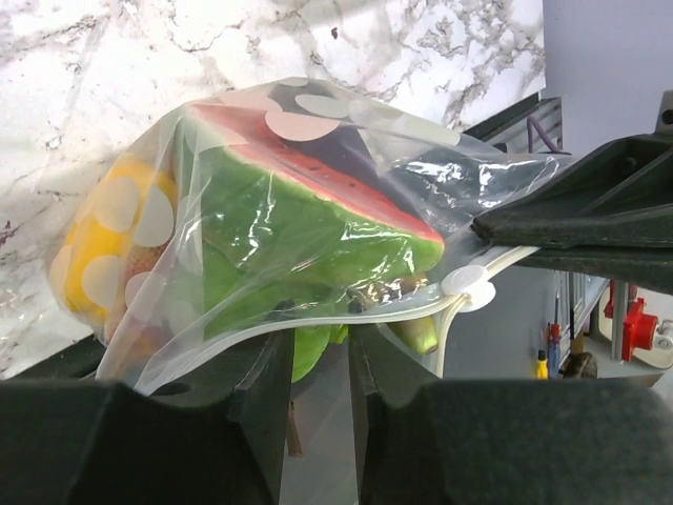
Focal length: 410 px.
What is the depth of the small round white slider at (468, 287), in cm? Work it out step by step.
Physical size ≈ 1.5 cm
Edge pixels: (459, 268), (479, 309)
Apparent size = √((479 − 459)² + (309 − 268)²) = 46 px
Depth = focal length × physical size ÷ apparent size = 410 × 1.5 ÷ 46 = 13.4 cm
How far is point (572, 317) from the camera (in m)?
0.97
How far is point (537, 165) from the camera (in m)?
0.19
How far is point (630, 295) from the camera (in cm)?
128.4
